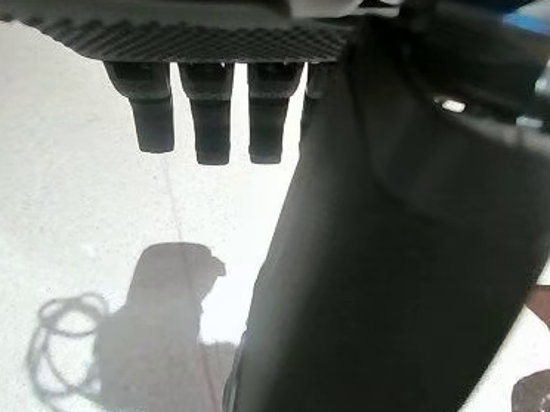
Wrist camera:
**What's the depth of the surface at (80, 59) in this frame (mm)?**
roughly 675 mm

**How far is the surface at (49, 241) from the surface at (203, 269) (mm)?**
roughly 189 mm

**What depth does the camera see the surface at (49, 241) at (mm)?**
roughly 580 mm

